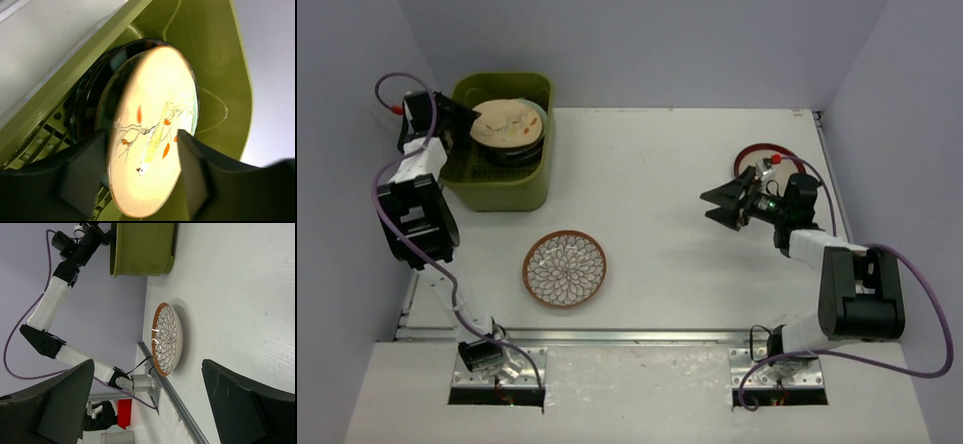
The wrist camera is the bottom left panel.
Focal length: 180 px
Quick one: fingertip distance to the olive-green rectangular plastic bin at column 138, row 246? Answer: approx 40 centimetres
